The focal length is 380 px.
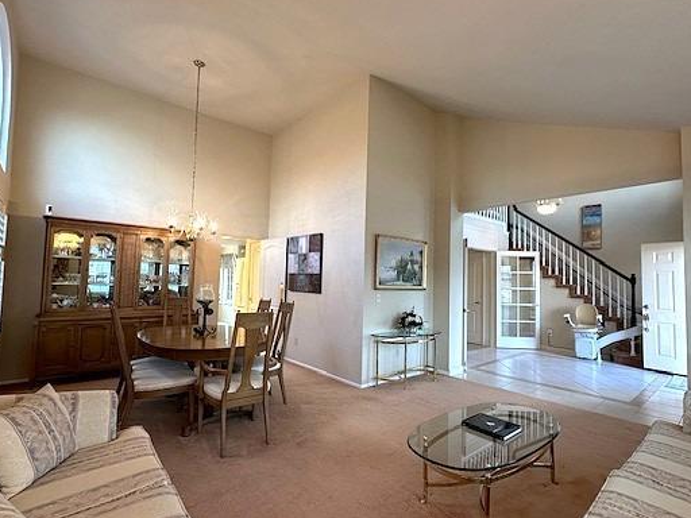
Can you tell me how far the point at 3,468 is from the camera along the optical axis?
5.13 ft

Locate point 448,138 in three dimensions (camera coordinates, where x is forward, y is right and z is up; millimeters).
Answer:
(5691, 1580, 1822)

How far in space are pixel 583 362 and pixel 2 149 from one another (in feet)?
27.7

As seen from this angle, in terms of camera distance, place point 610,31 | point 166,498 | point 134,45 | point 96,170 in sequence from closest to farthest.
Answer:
point 166,498 < point 610,31 < point 134,45 < point 96,170

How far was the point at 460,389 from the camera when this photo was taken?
4.62 m

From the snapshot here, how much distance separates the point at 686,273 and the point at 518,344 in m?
4.33

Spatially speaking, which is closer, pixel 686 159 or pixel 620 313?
pixel 686 159

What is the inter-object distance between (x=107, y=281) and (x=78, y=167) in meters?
1.53

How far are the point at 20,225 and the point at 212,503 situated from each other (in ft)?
14.6

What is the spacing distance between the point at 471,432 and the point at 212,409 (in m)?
2.58

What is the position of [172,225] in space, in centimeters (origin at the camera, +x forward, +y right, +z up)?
(436, -194, 37)

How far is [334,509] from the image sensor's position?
2.18 metres

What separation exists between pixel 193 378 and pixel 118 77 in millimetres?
4336

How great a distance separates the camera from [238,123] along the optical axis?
255 inches

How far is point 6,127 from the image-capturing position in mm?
4126

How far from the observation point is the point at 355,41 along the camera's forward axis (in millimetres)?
3862

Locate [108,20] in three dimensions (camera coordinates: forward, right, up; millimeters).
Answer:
(4007, -2413, 2438)

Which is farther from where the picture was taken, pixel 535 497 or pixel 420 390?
pixel 420 390

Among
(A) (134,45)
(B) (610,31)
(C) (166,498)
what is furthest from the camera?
(A) (134,45)

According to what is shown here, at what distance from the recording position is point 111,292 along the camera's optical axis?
5087 mm

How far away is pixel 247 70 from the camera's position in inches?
189

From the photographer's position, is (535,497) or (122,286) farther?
(122,286)

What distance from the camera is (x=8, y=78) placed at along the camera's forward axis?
162 inches
